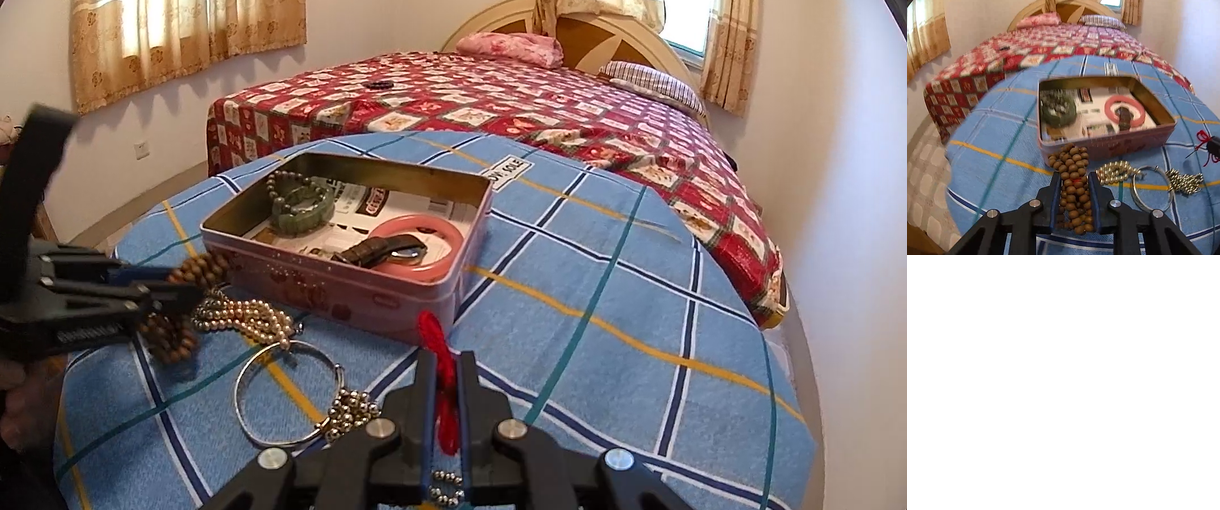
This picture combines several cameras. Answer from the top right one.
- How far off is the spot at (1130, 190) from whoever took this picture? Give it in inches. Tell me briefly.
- Roughly 5.8 in.
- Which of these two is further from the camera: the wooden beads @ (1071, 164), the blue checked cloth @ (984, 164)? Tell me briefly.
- Looks like the blue checked cloth.
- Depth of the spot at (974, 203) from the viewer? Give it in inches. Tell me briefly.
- It's about 4.9 in away.
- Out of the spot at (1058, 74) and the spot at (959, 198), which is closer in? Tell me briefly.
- That would be the spot at (959, 198).
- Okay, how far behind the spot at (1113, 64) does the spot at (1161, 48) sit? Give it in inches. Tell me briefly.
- Just about 53.4 in.
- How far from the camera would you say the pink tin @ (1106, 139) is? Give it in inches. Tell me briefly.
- Approximately 6.1 in.
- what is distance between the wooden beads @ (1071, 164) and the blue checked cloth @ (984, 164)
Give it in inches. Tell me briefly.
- They're about 5.0 in apart.
